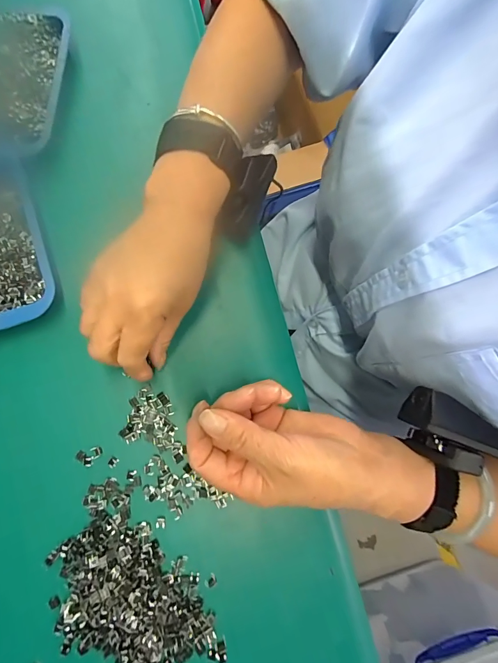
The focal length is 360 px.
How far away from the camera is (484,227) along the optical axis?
19.6 cm

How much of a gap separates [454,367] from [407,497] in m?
0.09

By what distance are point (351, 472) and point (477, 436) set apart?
9.1 centimetres

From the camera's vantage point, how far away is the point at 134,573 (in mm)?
251

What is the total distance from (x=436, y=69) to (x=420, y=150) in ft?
0.13

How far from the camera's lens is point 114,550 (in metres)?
0.26

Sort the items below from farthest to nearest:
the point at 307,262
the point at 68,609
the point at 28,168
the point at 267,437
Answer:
the point at 307,262 > the point at 28,168 > the point at 68,609 > the point at 267,437

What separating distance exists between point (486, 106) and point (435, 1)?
6.0cm

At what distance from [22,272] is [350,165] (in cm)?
27.2

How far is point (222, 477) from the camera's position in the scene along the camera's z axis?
233 mm

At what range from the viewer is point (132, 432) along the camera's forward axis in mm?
273

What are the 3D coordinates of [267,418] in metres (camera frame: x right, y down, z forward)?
(0.012, 0.065, 0.270)

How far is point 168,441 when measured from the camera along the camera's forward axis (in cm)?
27.8

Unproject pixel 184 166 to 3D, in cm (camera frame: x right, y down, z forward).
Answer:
(-4.6, -11.4, 24.3)

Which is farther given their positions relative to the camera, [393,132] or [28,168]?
[28,168]

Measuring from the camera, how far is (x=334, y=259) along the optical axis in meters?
0.33

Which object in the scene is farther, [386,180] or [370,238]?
[370,238]

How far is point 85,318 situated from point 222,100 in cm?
19.2

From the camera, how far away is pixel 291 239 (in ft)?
1.53

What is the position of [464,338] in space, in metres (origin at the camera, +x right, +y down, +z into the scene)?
(0.122, 0.004, 0.222)

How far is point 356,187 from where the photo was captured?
0.28m

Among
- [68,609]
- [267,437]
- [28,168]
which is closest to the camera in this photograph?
[267,437]

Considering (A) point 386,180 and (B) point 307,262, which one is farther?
(B) point 307,262
